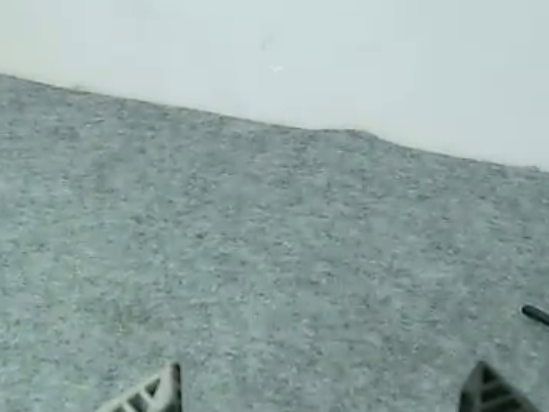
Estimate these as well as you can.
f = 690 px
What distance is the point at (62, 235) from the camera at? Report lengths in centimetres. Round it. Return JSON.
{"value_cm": 36}
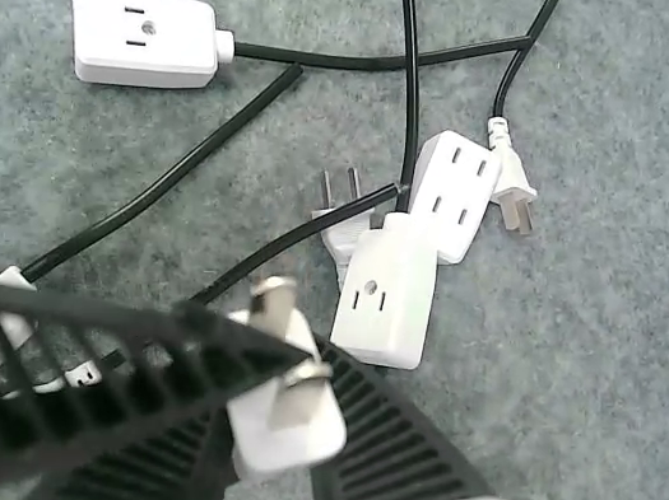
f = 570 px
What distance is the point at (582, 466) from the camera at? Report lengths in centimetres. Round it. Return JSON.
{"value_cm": 25}
